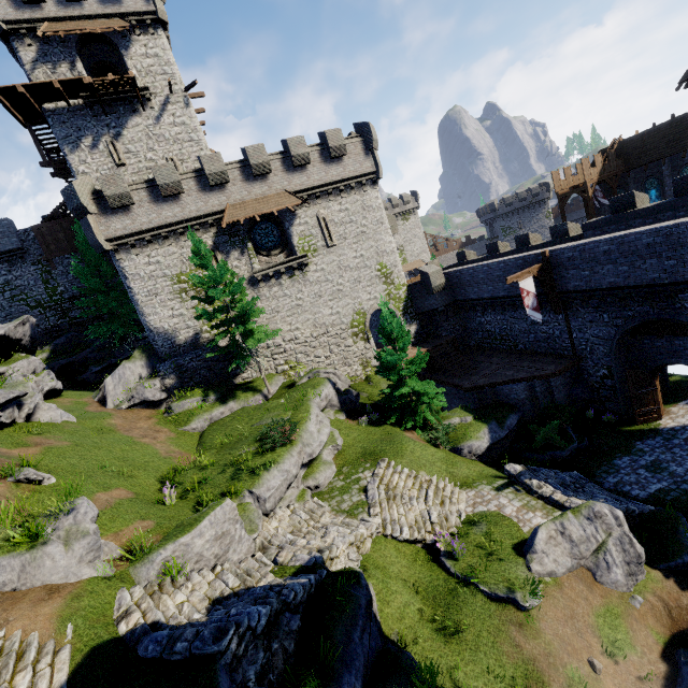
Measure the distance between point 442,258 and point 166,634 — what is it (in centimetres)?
7168

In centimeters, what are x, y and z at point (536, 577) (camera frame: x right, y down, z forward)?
(613, 743, 1093)

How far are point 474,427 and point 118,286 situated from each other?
2883 centimetres

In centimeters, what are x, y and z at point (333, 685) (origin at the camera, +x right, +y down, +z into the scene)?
(-20, 674, 680)

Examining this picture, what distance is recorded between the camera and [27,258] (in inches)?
1191

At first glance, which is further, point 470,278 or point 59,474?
point 470,278

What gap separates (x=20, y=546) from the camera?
7867 mm

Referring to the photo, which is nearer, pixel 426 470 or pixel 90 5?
pixel 426 470

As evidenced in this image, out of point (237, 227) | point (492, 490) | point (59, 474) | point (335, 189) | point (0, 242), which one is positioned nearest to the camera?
point (59, 474)

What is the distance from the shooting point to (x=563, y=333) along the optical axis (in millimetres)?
22094

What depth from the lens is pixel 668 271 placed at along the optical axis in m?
15.7

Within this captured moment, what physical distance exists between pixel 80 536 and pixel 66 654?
2675 millimetres

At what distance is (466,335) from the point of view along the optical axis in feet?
101

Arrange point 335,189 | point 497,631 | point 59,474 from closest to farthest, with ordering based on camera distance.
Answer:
1. point 497,631
2. point 59,474
3. point 335,189

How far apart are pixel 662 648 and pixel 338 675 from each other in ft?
33.6

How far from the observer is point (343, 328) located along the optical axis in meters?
27.2

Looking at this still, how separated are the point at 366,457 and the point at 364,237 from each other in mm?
17603

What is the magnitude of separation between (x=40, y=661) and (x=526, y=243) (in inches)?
1220

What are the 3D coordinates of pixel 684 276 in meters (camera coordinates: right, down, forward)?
(15.09, -2.98, 15.26)

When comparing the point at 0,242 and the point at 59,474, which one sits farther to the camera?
the point at 0,242

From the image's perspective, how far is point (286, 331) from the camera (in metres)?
25.7

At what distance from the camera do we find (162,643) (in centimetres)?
636

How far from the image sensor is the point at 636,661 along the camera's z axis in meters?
9.62
